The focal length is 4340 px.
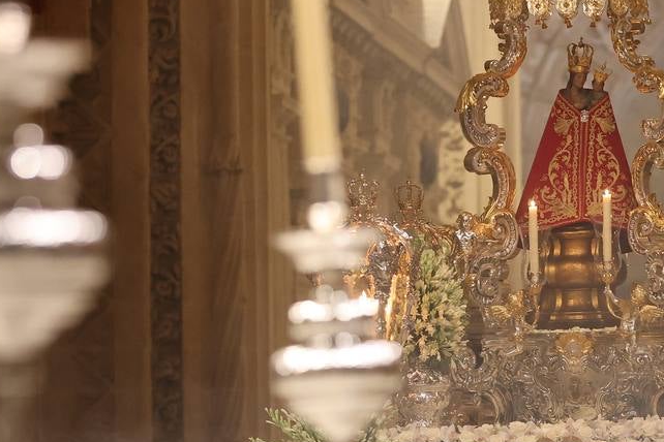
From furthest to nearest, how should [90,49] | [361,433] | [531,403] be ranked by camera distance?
[90,49] > [531,403] > [361,433]

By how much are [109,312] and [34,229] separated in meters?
22.5

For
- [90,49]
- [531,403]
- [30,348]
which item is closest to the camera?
[30,348]

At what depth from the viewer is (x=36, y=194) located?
4.11 metres

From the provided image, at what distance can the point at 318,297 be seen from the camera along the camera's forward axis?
4725 mm

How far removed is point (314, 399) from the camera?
431 cm

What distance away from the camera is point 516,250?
71.9 ft

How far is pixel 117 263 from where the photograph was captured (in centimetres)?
2637

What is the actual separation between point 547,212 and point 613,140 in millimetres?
503

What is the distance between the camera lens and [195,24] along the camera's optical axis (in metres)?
26.9

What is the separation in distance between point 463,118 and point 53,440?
478cm

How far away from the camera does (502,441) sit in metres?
18.3

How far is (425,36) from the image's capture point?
43.4 m

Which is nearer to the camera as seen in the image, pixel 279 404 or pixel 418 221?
pixel 418 221

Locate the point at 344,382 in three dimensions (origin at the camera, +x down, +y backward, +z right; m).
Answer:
(0.16, -4.34, 0.01)

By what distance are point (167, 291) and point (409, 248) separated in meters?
6.69

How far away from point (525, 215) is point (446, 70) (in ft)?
76.5

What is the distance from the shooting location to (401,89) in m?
41.9

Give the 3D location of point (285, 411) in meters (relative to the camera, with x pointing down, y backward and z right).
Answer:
(0.85, -19.35, -0.21)

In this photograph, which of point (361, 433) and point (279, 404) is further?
point (279, 404)

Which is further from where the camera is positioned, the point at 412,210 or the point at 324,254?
the point at 412,210

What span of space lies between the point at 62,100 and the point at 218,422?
2231 millimetres

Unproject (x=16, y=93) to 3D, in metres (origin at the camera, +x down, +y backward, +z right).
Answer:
(-0.12, -4.02, -0.29)
